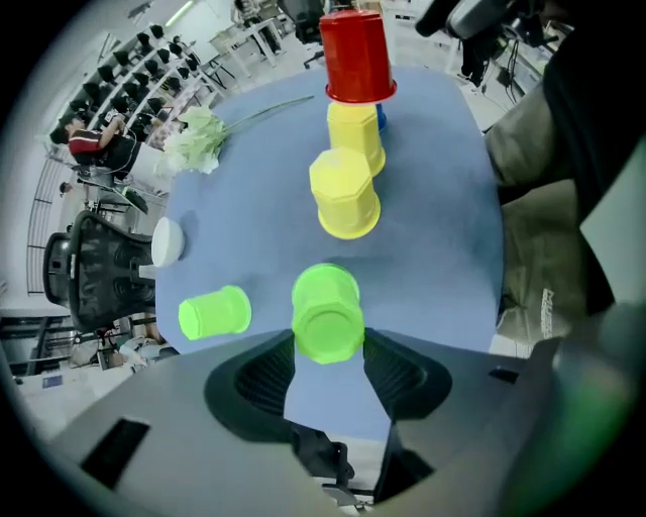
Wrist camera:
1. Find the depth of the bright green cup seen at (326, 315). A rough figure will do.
The bright green cup seen at (326, 315) lies at roughly 9 cm from the camera.
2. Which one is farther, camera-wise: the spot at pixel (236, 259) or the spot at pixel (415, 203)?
Of the spot at pixel (236, 259) and the spot at pixel (415, 203), the more remote from the camera is the spot at pixel (236, 259).
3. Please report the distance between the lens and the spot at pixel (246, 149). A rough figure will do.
The camera sees the spot at pixel (246, 149) at a depth of 23 cm.
